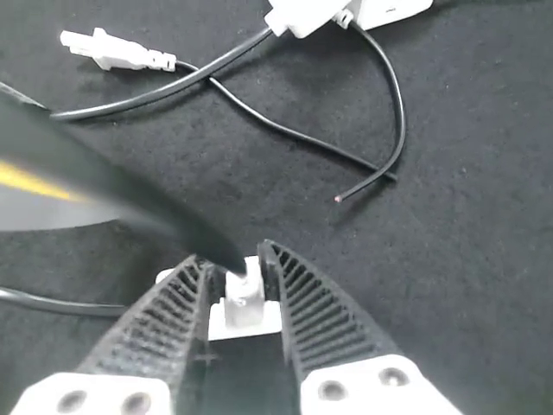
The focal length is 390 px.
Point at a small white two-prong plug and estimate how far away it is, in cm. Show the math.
Position in the image: (125, 54)
Edges: (111, 68), (122, 39)
Size in the image = √((122 - 111)² + (68 - 39)²) = 31 px
Real size ≈ 1.6 cm
Distance = focal length × real size / size in the image = 390 × 1.6 / 31 = 20.1 cm
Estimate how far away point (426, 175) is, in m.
0.19
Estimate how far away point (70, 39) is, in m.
0.19
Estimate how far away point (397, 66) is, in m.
0.21
